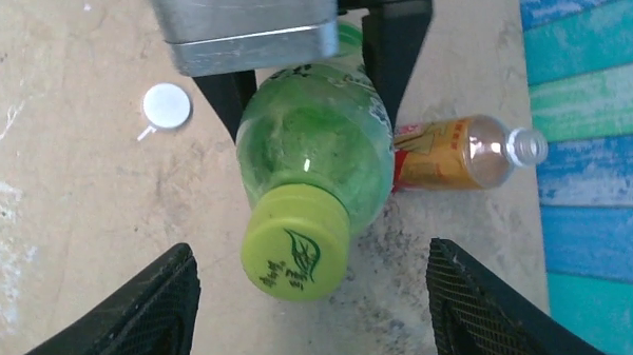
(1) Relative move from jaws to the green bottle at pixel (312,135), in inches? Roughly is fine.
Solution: left: 0 in / up: 0 in / forward: 2 in
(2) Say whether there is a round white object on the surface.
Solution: Yes, there is.
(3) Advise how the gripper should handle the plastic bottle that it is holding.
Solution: Grip gently to avoid crushing it.
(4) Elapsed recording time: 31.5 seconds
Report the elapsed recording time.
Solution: 31.5 seconds
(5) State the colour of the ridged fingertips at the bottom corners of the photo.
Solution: The ridged fingertips are black.
